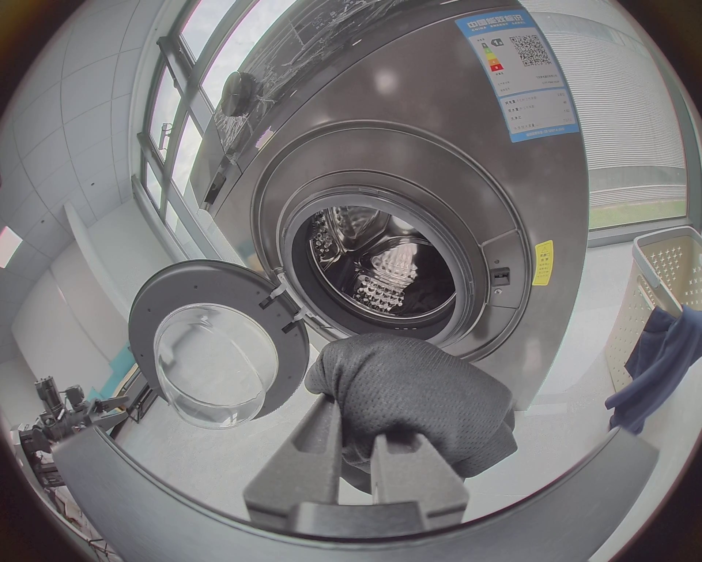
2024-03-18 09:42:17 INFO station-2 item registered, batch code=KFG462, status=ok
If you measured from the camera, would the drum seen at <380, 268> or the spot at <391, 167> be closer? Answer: spot at <391, 167>
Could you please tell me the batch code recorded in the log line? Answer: KFG462
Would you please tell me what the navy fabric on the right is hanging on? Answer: The navy fabric is hanging over the edge of a beige laundry basket.
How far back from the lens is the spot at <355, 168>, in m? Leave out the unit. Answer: 0.185
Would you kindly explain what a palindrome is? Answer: A palindrome is a word or phrase that reads the same forwards and backwards, such as "level".
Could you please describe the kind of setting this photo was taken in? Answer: An indoor room with large windows
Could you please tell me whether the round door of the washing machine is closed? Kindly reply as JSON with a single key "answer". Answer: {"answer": "no"}
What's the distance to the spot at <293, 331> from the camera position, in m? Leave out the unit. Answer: 0.408
